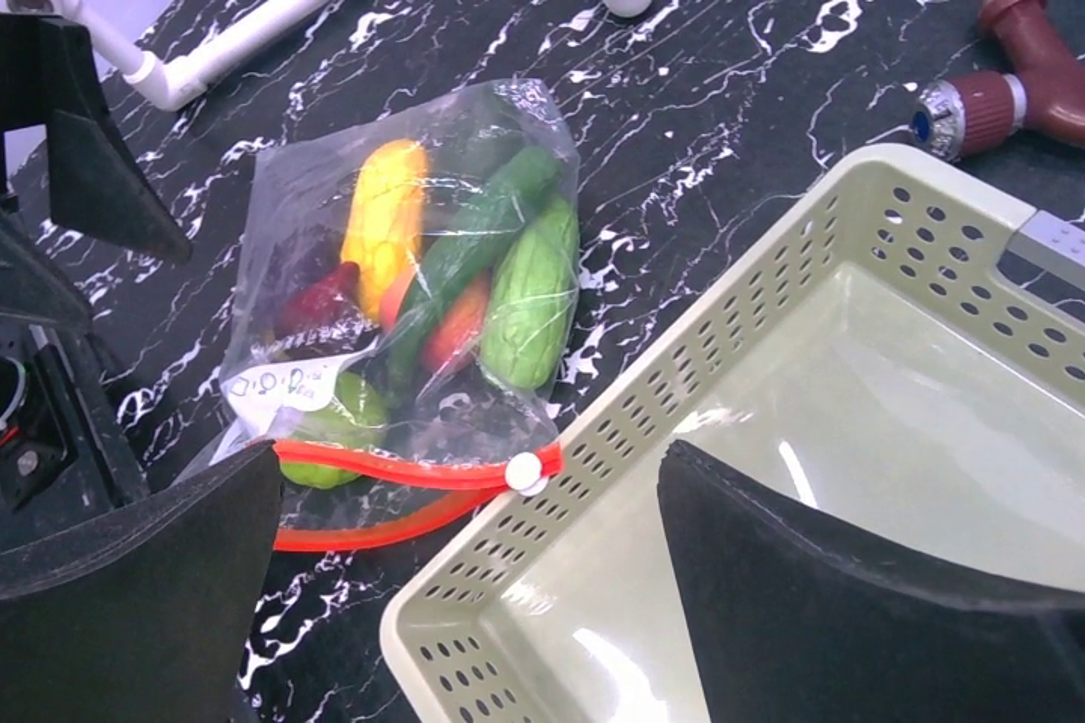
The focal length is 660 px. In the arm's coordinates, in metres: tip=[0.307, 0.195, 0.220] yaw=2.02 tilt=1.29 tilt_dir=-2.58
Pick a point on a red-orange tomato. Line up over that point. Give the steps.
Red-orange tomato: pixel (446, 350)
Where the gripper would land: (622, 550)
Offset right in the image ≈ -0.069 m
Offset up in the image ≈ 0.098 m
Image right, in the arm's axes = (cos(yaw), sin(yaw)) = (cos(2.02), sin(2.02)) = (-0.434, 0.901)
Image up, in the arm's axes = (-sin(yaw), cos(yaw)) = (-0.901, -0.434)
Move = offset right × image right + offset up × image up = -0.069 × (-0.434, 0.901) + 0.098 × (-0.901, -0.434) = (-0.058, -0.105) m
New position = tip + move = (0.307, 0.195) + (-0.058, -0.105) = (0.249, 0.090) m
Distance to move = √((-0.058)² + (-0.105)²) = 0.120 m
Lined up before the move (within 0.02 m)? 0.120 ≥ 0.02, so no
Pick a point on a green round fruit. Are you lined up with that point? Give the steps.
Green round fruit: pixel (350, 425)
Where the gripper would land: (622, 550)
Offset right in the image ≈ -0.109 m
Offset up in the image ≈ 0.056 m
Image right, in the arm's axes = (cos(yaw), sin(yaw)) = (cos(2.02), sin(2.02)) = (-0.434, 0.901)
Image up, in the arm's axes = (-sin(yaw), cos(yaw)) = (-0.901, -0.434)
Move = offset right × image right + offset up × image up = -0.109 × (-0.434, 0.901) + 0.056 × (-0.901, -0.434) = (-0.003, -0.123) m
New position = tip + move = (0.307, 0.195) + (-0.003, -0.123) = (0.304, 0.072) m
Distance to move = √((-0.003)² + (-0.123)²) = 0.123 m
Lined up (within 0.02 m)? 0.123 ≥ 0.02, so no
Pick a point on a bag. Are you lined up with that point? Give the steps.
Bag: pixel (403, 308)
Where the gripper would land: (622, 550)
Offset right in the image ≈ -0.088 m
Offset up in the image ≈ 0.119 m
Image right, in the arm's axes = (cos(yaw), sin(yaw)) = (cos(2.02), sin(2.02)) = (-0.434, 0.901)
Image up, in the arm's axes = (-sin(yaw), cos(yaw)) = (-0.901, -0.434)
Move = offset right × image right + offset up × image up = -0.088 × (-0.434, 0.901) + 0.119 × (-0.901, -0.434) = (-0.069, -0.131) m
New position = tip + move = (0.307, 0.195) + (-0.069, -0.131) = (0.238, 0.064) m
Distance to move = √((-0.069)² + (-0.131)²) = 0.148 m
Lined up (within 0.02 m)? 0.148 ≥ 0.02, so no
